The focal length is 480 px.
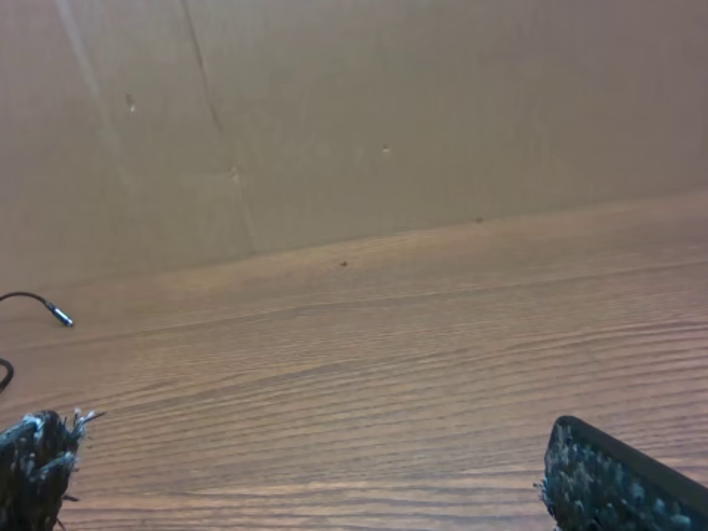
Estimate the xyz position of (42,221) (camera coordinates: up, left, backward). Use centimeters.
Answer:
(6.0, 43.2, -62.7)

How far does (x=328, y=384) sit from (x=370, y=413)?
0.165 ft

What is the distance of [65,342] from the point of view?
20.47 inches

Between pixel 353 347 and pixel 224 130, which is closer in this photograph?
pixel 353 347

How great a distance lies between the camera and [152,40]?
1.727 ft

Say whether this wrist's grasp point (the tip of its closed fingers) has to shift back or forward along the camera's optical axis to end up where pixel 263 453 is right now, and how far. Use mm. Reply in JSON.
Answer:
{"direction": "forward", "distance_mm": 237}

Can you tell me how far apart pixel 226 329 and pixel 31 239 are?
0.372 meters

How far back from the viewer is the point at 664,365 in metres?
0.348

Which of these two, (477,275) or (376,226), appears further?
(376,226)

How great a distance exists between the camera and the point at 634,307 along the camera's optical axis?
411 mm

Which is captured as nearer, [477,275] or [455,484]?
[455,484]

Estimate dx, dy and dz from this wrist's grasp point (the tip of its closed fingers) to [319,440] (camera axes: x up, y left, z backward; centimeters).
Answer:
(-8.8, 1.7, -24.1)

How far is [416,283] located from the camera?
504 mm

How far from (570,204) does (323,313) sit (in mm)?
344

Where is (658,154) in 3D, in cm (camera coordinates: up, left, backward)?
(13.0, -35.3, -58.2)

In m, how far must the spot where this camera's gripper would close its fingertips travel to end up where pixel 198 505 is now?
0.256

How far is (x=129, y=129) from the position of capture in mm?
570

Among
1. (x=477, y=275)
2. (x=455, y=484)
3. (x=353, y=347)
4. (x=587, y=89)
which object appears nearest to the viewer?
(x=455, y=484)

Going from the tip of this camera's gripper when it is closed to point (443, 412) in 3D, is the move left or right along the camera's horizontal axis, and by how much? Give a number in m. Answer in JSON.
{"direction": "right", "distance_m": 0.070}

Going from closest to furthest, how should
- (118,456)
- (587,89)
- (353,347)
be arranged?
(118,456) < (353,347) < (587,89)

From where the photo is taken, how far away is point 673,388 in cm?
32.8

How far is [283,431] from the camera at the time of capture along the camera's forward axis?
34.8 cm

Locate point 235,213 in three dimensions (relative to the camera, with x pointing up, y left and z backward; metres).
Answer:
(0.069, 0.156, -0.618)

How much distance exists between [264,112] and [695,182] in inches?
20.39

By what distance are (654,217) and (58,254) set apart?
2.478 ft

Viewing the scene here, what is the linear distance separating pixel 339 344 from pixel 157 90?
375 mm

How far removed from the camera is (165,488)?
1.039ft
